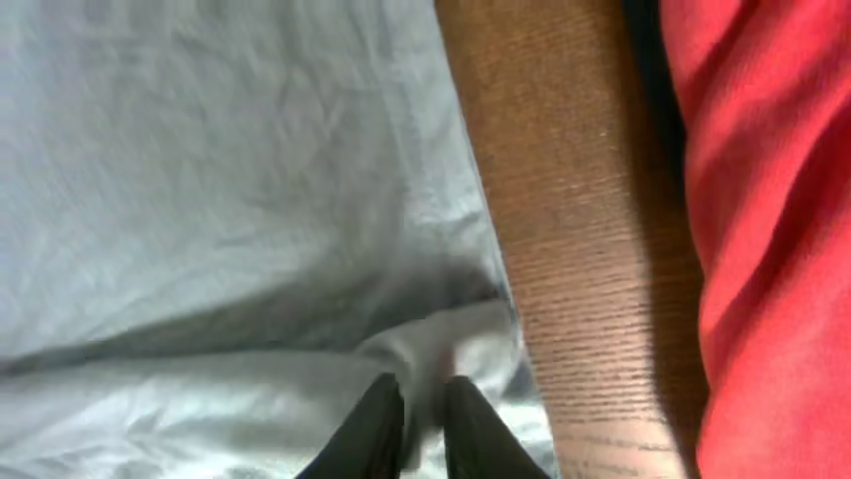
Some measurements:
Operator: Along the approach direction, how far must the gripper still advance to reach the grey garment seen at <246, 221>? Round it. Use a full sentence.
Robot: The forward distance from the fingertips along the tool axis to the grey garment seen at <246, 221> is 6 centimeters.
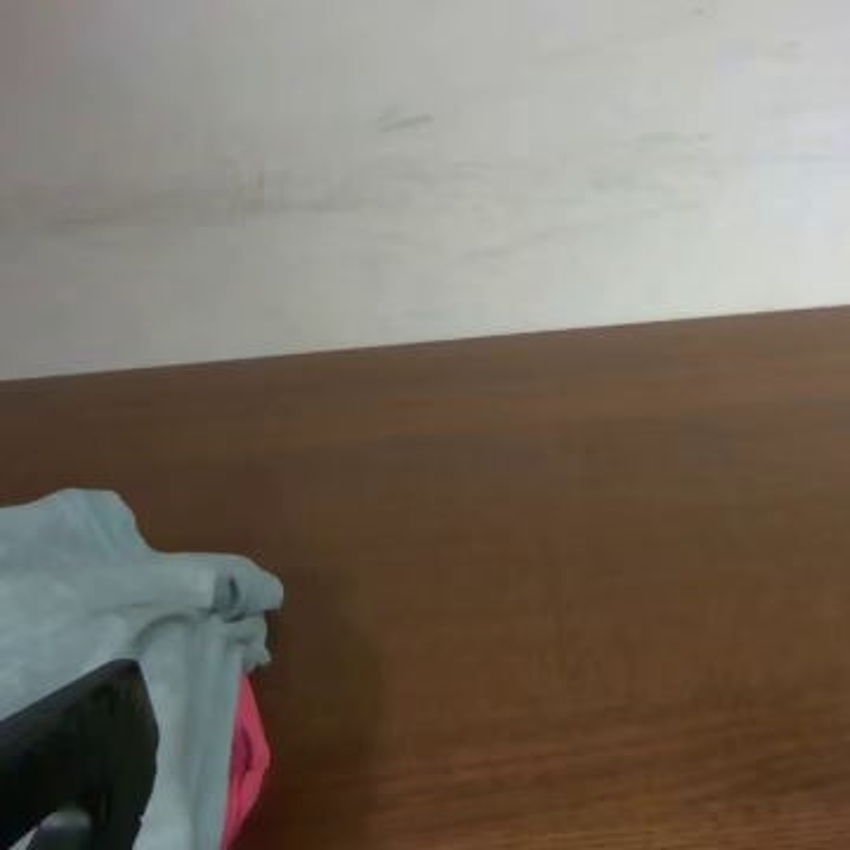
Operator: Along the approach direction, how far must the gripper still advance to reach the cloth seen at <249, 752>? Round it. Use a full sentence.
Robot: The forward distance from the fingertips along the tool axis to the cloth seen at <249, 752> is 11 centimeters.
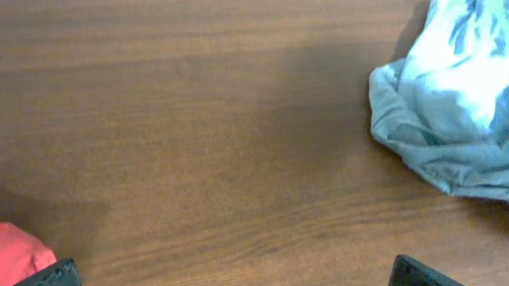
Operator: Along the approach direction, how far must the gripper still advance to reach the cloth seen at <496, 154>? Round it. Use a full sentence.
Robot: The forward distance from the fingertips along the tool axis to the cloth seen at <496, 154> is 25 centimeters.
